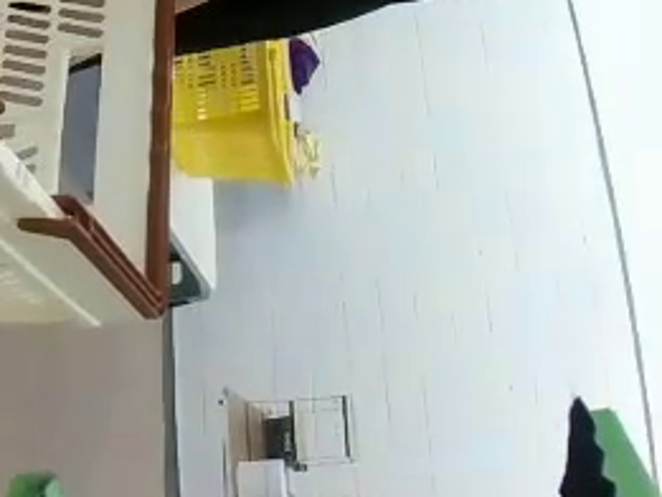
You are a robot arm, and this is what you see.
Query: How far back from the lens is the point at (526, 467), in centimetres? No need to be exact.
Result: 399 centimetres
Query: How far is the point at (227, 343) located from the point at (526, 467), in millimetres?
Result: 1503 millimetres
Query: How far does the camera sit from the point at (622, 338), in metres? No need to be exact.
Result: 4.07 metres
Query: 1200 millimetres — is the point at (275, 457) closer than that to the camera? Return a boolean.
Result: false
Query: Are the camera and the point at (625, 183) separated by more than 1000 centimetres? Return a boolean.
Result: false
